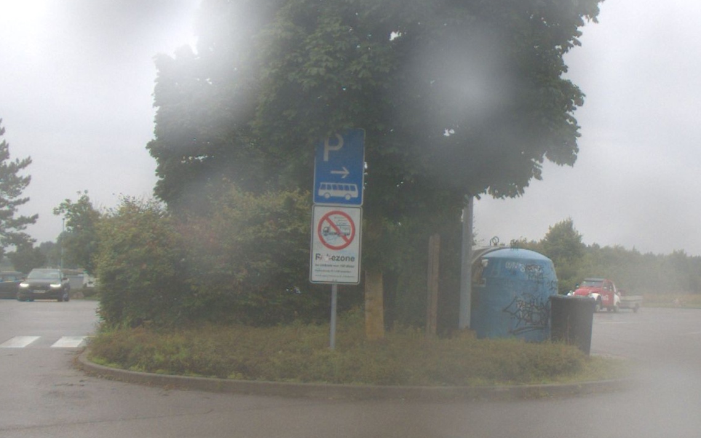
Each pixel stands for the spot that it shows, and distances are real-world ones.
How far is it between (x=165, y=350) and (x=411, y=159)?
3756 mm

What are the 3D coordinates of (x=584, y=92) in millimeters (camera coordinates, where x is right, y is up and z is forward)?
(2905, 1501, 12205)

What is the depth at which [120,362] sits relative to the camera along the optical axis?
12669 mm

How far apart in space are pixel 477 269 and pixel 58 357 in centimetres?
722

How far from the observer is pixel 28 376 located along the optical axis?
40.4 feet

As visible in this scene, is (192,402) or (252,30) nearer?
(192,402)

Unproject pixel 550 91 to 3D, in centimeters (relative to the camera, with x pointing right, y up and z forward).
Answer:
(228, 139, 1126)

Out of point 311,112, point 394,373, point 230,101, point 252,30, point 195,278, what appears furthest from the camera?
point 230,101

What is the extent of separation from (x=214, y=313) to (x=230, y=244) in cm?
108

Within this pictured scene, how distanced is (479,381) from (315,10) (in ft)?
15.4

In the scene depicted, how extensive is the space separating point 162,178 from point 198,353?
11.6 metres

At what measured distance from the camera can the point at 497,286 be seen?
53.8 feet

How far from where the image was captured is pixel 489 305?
16.5 metres

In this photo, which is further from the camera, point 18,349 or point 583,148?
point 18,349

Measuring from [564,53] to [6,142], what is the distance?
6328 centimetres

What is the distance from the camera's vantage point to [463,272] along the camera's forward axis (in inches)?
658

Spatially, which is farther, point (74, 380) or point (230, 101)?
point (230, 101)

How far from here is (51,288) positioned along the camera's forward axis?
45398 mm

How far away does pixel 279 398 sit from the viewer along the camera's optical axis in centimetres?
1086

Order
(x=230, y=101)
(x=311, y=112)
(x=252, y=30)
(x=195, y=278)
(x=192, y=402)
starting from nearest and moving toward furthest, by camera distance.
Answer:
1. (x=192, y=402)
2. (x=311, y=112)
3. (x=252, y=30)
4. (x=195, y=278)
5. (x=230, y=101)

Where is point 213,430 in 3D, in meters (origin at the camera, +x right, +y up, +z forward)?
(-1.18, -1.75, 8.65)

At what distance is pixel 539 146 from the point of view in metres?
12.0

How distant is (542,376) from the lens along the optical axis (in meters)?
11.9
